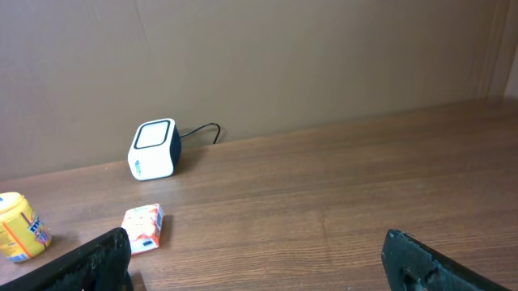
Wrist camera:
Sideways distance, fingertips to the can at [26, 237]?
About 335 millimeters to the left, I think.
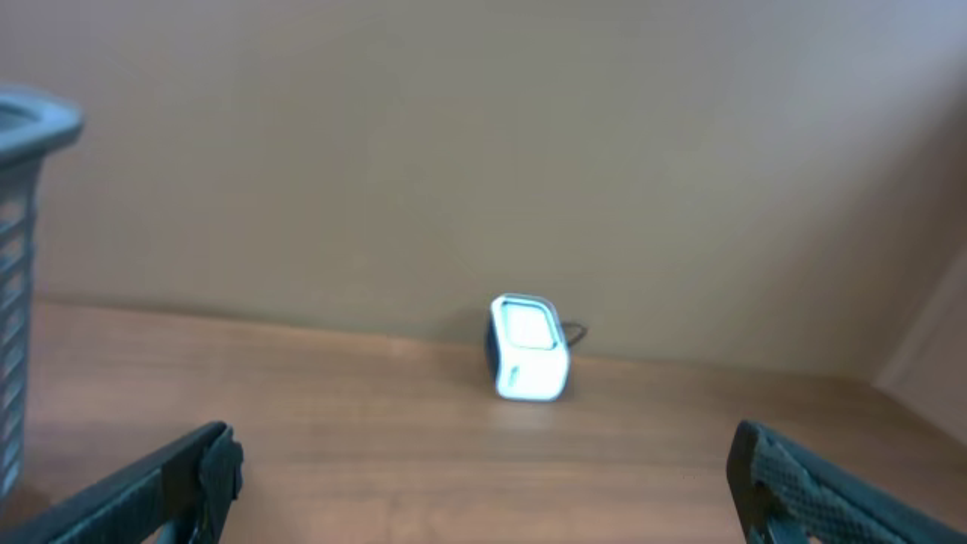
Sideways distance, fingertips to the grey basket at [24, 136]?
About 221 millimeters to the left, I think.
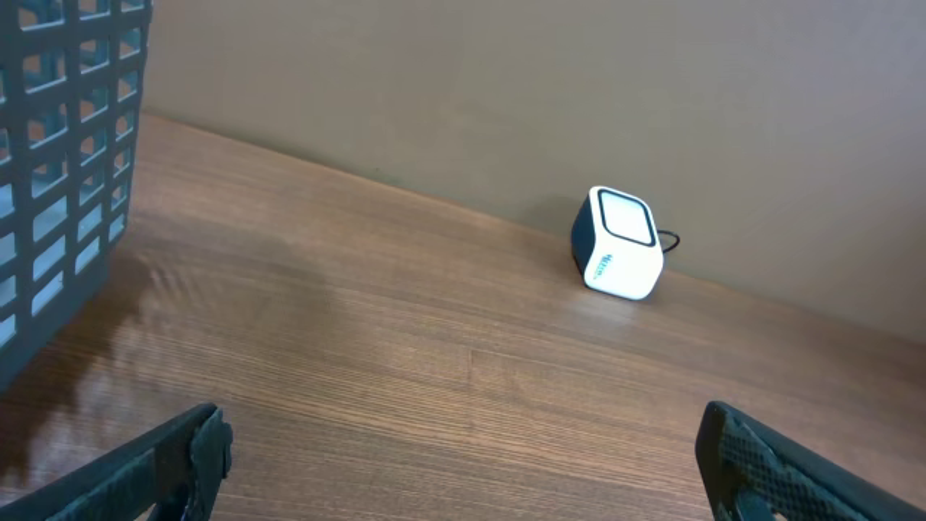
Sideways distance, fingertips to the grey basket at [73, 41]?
About 171 millimeters to the left, I think.
